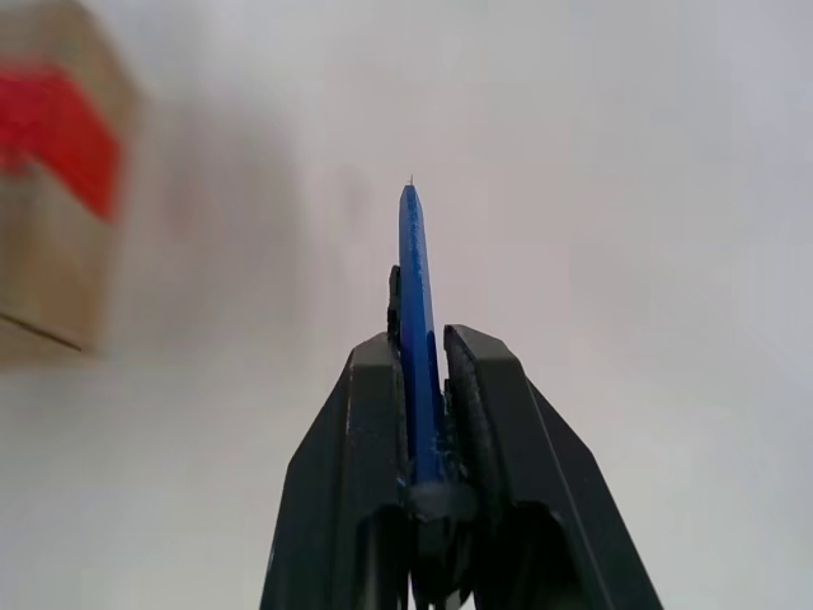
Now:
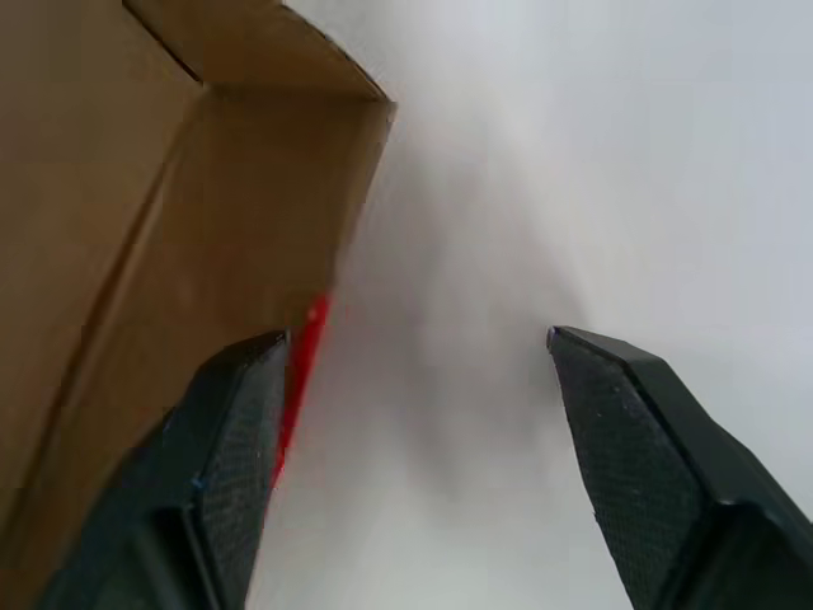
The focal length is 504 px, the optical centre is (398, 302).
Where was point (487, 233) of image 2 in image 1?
[146, 213]
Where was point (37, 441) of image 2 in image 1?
out of view
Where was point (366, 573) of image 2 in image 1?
[77, 372]
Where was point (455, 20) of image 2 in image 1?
[141, 126]
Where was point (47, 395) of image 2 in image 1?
out of view
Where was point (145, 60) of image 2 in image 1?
out of view
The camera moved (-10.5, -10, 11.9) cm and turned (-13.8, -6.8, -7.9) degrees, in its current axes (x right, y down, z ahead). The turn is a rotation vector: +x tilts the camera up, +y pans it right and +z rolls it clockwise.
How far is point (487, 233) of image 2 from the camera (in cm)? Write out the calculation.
Match in image 1: (146, 213)
Lens distortion: small
Without the rotation = (146, 213) rotated by (13.8, 6.8, 7.9) degrees = (223, 56)
Disparity in x = 223 - 487 = -264 px
Pixels from centre = 223 - 398 = -175 px
Depth = (focal length * move right - pixels from centre * move ahead) / disparity = (504 * (-10.5) - (-175) * 11.9) / (-264) = (-5292 - (-2082.5)) / (-264) = -3209.5 / (-264) = 12.2 cm
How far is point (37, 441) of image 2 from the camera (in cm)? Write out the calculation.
Match in image 1: out of view, so can't triangulate
Depth ≈ 13.4 cm
